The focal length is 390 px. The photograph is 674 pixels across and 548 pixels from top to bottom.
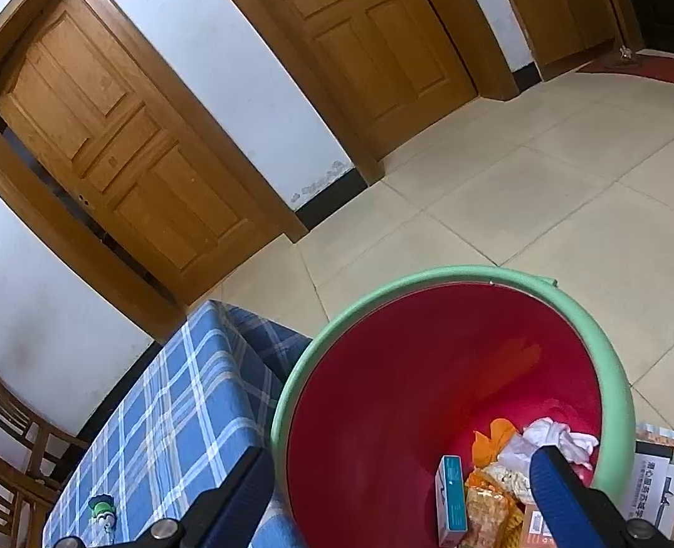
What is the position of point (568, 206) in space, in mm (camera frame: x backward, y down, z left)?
(-996, -233, -677)

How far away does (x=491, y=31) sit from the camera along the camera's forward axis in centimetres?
157.5

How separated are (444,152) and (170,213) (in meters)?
1.408

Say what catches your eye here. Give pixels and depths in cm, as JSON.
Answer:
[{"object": "teal box", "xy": [451, 499], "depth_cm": 31.3}, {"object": "counter", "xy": [180, 415], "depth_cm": 33.0}]

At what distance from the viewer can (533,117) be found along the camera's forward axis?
1500 mm

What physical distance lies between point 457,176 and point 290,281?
81.1 centimetres

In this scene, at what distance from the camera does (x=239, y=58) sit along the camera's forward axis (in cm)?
142.8

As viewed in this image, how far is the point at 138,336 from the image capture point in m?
1.878

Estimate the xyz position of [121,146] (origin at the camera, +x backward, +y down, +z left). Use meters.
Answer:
(-1.682, -0.693, 1.110)

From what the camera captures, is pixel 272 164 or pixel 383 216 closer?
pixel 383 216

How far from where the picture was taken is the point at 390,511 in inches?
12.47

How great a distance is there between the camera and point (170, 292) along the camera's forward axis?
2.158 metres

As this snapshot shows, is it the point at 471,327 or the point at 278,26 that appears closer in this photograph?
the point at 471,327

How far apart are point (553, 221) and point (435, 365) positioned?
88.0 cm

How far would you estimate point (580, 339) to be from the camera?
0.544ft

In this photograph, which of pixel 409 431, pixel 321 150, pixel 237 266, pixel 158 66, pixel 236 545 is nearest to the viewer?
pixel 236 545

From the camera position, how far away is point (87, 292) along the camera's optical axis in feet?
5.512

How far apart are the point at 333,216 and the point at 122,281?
1149 millimetres
